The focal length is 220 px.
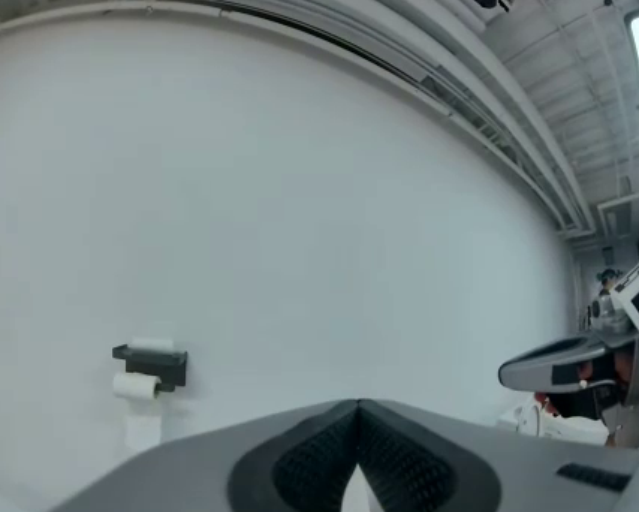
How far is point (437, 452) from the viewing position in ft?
0.165

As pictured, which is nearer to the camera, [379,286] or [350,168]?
[379,286]

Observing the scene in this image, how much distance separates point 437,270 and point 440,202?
365 millimetres

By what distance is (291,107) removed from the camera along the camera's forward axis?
84.1cm

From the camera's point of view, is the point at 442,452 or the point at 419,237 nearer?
the point at 442,452

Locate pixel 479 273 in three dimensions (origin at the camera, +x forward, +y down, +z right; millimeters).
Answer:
(1038, 72, 858)

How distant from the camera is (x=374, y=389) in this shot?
0.674 meters

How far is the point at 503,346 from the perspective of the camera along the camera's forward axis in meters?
1.001

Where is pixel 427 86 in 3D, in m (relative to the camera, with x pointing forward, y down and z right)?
(1.153, -1.070, 0.613)

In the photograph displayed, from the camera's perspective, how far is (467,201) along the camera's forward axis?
1.148 meters

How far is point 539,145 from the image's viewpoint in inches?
46.29

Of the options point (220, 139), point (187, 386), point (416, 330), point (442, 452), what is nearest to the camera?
point (442, 452)

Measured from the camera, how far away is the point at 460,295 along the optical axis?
936 millimetres

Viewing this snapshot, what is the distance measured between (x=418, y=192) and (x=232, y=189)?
0.782 meters

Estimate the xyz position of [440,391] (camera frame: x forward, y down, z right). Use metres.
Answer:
(0.765, 0.571, 0.508)

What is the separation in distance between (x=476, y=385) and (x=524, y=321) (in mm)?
760

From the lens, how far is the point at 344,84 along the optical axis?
0.993 meters

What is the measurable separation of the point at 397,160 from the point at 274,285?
2.577 ft

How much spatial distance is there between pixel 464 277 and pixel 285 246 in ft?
2.866

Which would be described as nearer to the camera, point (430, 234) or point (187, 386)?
point (187, 386)

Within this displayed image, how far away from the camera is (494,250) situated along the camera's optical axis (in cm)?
115.9

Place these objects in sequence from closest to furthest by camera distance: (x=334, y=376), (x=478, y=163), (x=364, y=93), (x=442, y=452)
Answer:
(x=442, y=452), (x=334, y=376), (x=364, y=93), (x=478, y=163)

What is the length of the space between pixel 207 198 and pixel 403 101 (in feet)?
3.880
